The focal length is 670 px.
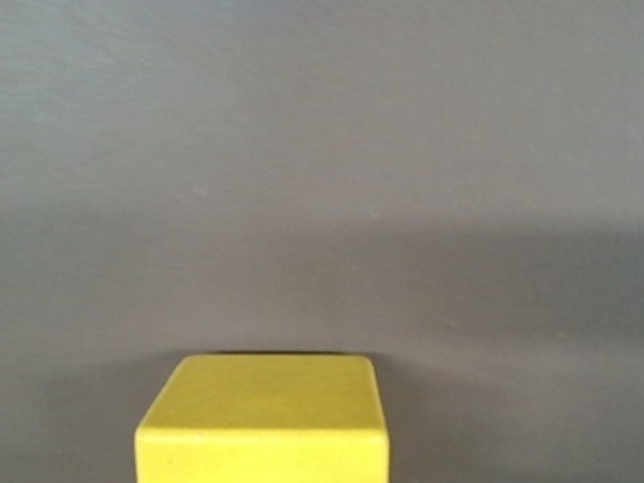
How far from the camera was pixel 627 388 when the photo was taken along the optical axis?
0.588 feet

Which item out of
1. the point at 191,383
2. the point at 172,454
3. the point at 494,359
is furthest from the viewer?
the point at 494,359

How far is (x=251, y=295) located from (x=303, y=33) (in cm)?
6.8

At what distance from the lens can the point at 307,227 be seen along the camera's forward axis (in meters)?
0.18

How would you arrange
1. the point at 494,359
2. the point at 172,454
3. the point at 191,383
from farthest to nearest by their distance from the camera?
the point at 494,359
the point at 191,383
the point at 172,454

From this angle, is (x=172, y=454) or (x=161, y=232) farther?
(x=161, y=232)

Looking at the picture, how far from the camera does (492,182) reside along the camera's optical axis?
0.17m

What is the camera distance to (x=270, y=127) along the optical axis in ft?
0.57

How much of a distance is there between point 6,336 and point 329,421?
0.10m

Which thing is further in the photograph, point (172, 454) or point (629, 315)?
point (629, 315)

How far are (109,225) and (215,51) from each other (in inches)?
2.08

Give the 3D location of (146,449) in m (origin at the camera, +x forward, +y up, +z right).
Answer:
(0.129, -0.041, -0.035)

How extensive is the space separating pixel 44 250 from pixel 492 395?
12.8 cm

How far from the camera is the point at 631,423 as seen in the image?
0.593 ft

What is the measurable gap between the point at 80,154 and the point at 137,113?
0.061ft

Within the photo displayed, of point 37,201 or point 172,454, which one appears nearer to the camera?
point 172,454

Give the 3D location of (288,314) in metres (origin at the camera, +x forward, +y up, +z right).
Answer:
(0.179, -0.020, -0.009)

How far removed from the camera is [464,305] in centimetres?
17.8

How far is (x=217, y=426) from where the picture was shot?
0.13 meters

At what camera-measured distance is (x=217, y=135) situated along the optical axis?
6.83 inches

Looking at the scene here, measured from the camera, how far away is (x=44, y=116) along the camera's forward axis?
17.4 centimetres

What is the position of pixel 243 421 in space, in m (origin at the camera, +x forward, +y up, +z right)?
(0.134, -0.037, -0.016)
